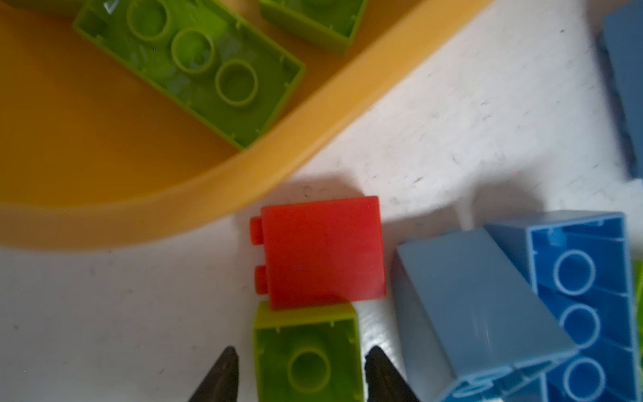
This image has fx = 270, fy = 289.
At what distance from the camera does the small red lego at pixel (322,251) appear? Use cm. 8.8
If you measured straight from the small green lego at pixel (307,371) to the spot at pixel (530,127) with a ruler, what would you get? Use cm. 11.7
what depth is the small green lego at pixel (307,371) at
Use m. 0.083
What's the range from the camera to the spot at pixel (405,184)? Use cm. 10.6
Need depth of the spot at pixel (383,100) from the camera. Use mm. 105
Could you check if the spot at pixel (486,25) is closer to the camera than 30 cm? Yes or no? Yes
